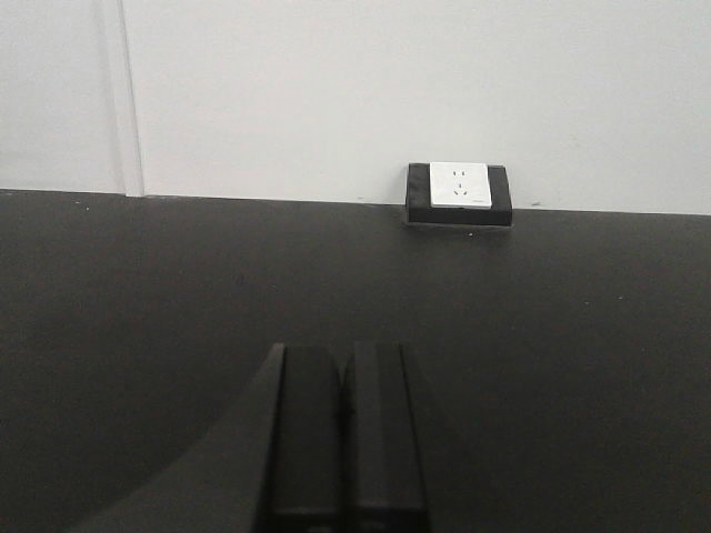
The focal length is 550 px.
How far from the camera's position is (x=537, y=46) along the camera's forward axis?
0.762 meters

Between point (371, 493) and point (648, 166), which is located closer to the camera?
point (371, 493)

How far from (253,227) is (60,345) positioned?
0.324 m

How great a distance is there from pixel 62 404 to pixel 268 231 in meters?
0.378

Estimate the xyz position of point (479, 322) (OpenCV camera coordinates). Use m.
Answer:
(0.128, 0.075, 0.515)

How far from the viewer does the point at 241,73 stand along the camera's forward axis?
0.796m

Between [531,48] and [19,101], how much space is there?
0.750 meters

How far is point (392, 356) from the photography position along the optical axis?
110 millimetres

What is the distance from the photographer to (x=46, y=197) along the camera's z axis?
842 mm

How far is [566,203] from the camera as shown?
0.844 meters

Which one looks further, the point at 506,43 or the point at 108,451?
the point at 506,43

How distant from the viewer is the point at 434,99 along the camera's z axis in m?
0.796

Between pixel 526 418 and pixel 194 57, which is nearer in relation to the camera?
pixel 526 418

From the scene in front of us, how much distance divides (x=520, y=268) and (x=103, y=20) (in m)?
0.655

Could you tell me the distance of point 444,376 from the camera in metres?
0.432

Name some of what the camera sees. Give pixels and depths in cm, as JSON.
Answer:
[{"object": "white wall", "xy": [333, 89], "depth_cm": 79.8}]

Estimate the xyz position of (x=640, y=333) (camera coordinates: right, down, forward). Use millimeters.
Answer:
(271, 82, 503)

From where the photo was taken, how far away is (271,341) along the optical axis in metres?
0.474
